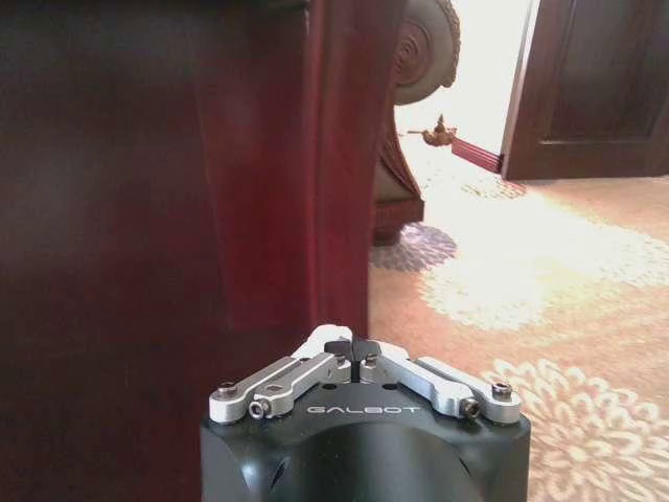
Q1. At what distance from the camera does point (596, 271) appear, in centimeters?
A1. 118.4 cm

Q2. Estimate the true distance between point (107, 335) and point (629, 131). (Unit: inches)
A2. 84.8 in

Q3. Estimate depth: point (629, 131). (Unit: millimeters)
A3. 1802 mm

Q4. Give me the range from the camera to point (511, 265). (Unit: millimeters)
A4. 1224 mm

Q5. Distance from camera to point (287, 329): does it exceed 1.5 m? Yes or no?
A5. no

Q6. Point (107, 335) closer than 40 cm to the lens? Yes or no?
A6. no

